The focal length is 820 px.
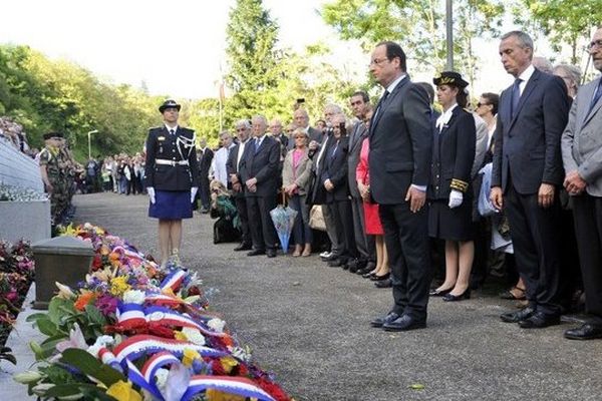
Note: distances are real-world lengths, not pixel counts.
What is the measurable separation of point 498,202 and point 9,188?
6.41 metres

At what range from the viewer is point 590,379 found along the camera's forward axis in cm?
465

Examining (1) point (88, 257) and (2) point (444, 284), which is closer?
(1) point (88, 257)

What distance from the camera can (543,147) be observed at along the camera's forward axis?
6207mm

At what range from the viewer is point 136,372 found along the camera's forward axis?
2672 mm

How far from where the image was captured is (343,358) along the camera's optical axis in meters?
5.29

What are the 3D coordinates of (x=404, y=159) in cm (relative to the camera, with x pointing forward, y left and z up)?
(623, -79, 31)

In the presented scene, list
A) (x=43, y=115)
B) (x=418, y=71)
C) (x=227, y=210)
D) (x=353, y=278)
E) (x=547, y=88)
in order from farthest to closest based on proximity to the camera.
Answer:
(x=43, y=115)
(x=418, y=71)
(x=227, y=210)
(x=353, y=278)
(x=547, y=88)

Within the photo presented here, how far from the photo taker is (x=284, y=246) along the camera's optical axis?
472 inches

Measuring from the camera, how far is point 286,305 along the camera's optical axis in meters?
7.50

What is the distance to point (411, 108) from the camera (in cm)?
616

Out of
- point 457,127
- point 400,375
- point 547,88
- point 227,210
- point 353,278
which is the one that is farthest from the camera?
point 227,210

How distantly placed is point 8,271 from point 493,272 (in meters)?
4.71

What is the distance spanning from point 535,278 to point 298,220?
18.9 feet

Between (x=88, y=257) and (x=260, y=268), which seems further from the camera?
(x=260, y=268)

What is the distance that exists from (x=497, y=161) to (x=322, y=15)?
21.1 m

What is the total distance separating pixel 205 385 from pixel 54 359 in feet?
2.33

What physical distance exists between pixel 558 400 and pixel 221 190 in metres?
10.4

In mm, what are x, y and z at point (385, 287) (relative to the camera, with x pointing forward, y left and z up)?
(8508, -885, -905)

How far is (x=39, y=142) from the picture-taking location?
64500 mm

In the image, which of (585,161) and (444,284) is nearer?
(585,161)

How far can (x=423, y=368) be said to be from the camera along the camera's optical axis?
16.4 ft

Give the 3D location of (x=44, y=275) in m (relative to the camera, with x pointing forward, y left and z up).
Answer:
(4.99, 1.57, -0.46)
